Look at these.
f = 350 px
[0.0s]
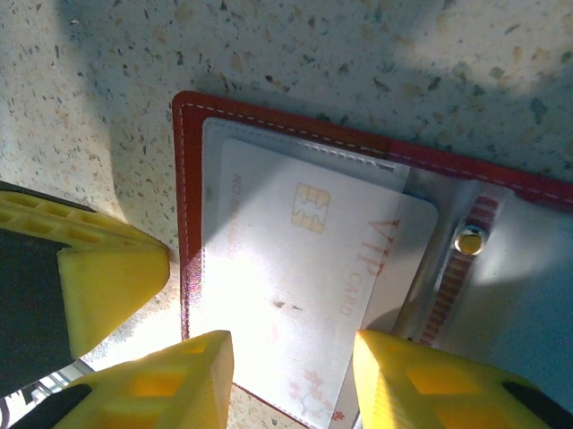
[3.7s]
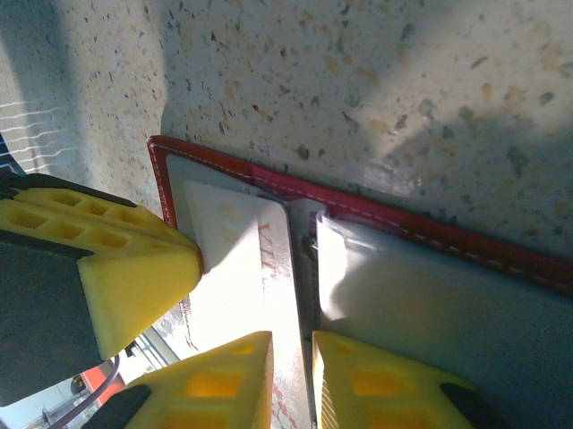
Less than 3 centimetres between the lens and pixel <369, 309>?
nope
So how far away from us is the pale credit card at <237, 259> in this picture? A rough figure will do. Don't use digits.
eleven centimetres
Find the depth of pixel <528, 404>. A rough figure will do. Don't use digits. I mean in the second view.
six centimetres
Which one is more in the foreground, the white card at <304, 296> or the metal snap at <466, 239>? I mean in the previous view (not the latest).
the metal snap
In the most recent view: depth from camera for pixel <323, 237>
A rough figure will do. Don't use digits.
eight centimetres
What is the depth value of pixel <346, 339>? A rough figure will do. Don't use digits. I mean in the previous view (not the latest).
nine centimetres
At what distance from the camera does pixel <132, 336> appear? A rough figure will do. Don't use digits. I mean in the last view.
eleven centimetres
